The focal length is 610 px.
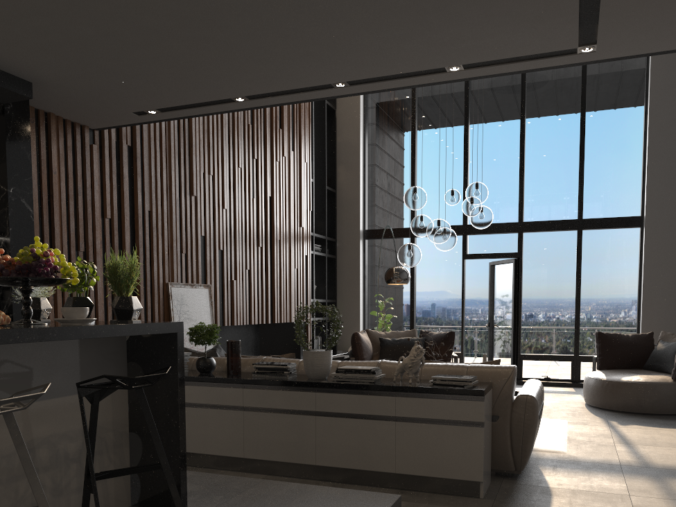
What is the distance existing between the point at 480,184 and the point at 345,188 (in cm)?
460

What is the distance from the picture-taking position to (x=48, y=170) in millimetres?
4642

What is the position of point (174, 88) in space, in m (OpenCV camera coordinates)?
(-1.07, -1.06, 4.19)

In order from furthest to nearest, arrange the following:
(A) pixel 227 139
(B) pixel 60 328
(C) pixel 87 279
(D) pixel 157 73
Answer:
1. (A) pixel 227 139
2. (D) pixel 157 73
3. (C) pixel 87 279
4. (B) pixel 60 328

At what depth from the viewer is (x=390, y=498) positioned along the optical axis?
2.95m

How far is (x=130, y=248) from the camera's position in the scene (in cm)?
538

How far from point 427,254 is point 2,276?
8270 millimetres

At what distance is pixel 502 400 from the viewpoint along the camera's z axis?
405 cm

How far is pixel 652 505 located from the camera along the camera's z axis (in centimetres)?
353

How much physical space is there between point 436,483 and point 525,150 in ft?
23.3

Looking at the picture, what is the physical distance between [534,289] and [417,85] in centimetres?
616

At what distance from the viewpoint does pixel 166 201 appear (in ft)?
19.5

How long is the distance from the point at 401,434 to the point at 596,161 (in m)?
6.97

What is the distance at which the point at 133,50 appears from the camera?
361 cm

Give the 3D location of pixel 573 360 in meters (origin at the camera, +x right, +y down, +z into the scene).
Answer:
(3.61, 1.62, 9.15)

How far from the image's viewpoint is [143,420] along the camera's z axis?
284cm

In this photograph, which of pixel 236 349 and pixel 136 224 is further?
pixel 136 224

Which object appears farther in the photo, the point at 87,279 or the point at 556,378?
the point at 556,378

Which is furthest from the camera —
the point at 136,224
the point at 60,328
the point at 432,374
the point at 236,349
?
the point at 136,224

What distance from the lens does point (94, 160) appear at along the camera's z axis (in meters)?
5.06

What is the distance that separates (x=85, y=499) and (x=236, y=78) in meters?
2.68

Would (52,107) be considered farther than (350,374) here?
Yes

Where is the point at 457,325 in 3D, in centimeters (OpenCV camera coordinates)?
(196, 118, 990)
